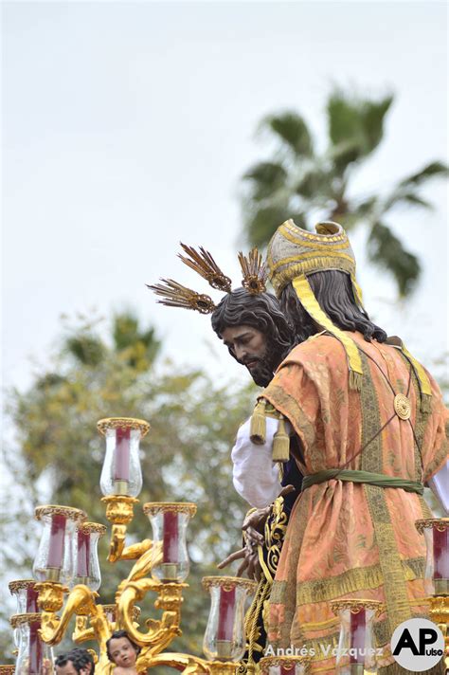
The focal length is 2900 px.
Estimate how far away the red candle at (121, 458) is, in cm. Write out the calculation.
Edge pixels: (124, 428), (121, 481)
Actual size ≈ 23.1 cm
Apparent size = √((124 - 121)² + (481 - 428)²) = 53 px
Depth = focal length × actual size / apparent size = 2900 × 23.1 / 53 = 1264.0 cm
